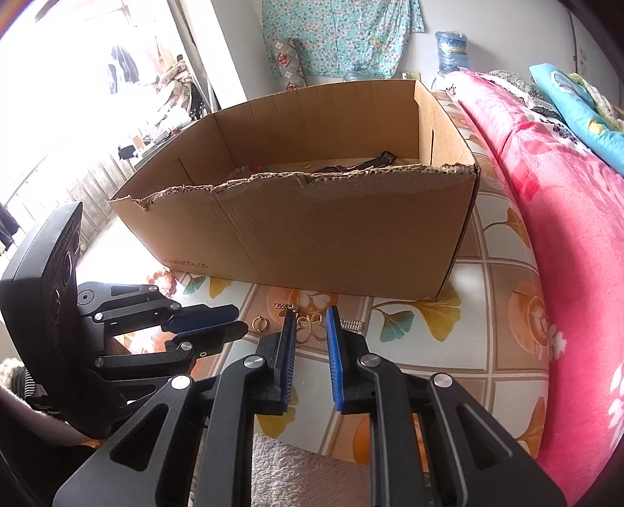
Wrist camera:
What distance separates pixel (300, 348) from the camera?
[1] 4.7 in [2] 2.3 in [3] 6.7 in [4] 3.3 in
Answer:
3
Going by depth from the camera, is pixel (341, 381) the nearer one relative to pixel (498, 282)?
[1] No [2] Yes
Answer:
2
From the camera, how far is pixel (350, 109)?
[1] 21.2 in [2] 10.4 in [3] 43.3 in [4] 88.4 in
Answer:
2
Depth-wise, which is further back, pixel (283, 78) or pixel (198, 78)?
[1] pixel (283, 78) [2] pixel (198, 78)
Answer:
1
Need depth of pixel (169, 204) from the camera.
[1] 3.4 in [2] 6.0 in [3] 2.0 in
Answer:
2
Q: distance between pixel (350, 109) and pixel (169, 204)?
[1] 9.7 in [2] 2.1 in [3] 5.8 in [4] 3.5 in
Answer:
1
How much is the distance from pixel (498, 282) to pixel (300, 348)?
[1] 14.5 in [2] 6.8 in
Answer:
2
